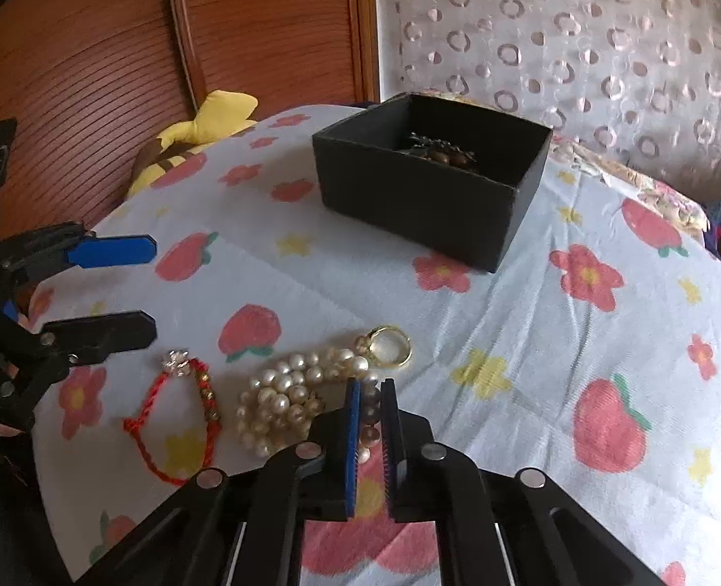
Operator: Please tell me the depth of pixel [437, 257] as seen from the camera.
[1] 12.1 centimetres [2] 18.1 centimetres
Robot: 2
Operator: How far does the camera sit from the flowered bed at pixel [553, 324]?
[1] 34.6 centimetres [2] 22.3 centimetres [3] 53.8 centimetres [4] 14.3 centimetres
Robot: 4
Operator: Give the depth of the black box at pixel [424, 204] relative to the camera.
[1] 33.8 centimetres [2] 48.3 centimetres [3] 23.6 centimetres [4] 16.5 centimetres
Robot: 4
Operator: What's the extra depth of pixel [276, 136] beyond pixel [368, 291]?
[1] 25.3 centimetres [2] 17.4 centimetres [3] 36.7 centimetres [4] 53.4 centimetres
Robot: 2
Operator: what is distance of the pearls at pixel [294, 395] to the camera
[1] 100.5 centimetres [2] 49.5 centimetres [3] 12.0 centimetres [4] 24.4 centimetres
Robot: 3
